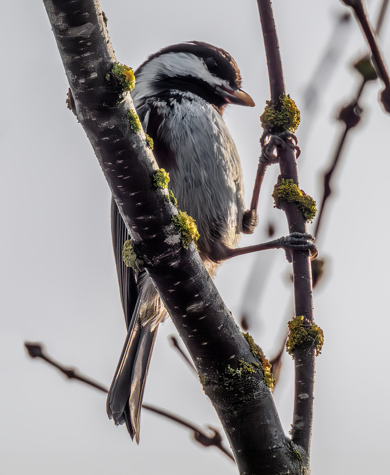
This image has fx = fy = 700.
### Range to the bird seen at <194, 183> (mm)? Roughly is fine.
204 mm.

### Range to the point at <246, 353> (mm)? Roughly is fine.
151 mm.

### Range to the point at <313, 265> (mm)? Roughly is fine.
172 mm.

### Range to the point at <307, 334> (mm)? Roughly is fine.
163 mm.

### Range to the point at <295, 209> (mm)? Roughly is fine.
176 mm.

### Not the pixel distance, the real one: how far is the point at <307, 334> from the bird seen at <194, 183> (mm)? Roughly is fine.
62 mm.

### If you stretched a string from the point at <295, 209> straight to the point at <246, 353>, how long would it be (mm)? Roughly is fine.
43 mm.

